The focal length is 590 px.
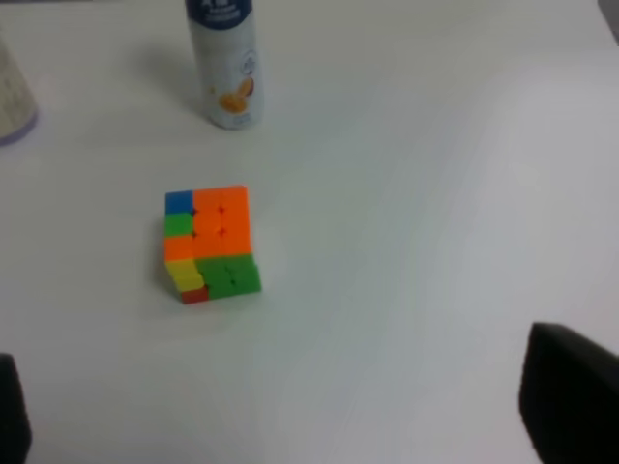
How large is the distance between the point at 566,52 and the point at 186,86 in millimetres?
334

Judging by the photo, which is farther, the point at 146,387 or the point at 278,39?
the point at 278,39

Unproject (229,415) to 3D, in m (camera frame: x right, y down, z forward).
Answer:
(-0.052, 0.103, 0.361)

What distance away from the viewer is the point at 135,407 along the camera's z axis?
1.195 ft

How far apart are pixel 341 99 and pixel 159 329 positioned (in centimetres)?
24.5

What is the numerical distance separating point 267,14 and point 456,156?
23.5 centimetres

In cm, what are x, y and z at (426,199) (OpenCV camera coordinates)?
(8.3, -3.4, 44.5)

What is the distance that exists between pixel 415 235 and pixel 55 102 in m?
0.32

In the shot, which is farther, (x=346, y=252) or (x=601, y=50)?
(x=601, y=50)

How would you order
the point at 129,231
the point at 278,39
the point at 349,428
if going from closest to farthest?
the point at 349,428 < the point at 129,231 < the point at 278,39

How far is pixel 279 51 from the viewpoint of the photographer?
1.762 feet

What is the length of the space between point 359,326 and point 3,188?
0.29 metres

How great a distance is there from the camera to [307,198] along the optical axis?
1.470 ft

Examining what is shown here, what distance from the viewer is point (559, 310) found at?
15.51 inches

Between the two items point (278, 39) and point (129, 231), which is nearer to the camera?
point (129, 231)

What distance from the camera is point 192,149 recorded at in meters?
0.48

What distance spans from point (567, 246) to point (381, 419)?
183 millimetres

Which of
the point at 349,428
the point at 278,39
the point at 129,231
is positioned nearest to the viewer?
the point at 349,428

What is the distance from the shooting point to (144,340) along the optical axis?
0.39 m

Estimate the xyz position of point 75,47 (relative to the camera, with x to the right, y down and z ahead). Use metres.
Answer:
(-0.218, -0.179, 0.545)

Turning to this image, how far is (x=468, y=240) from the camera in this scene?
42.5 centimetres

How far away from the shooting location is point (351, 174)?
46.0cm

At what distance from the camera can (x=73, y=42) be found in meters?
0.55
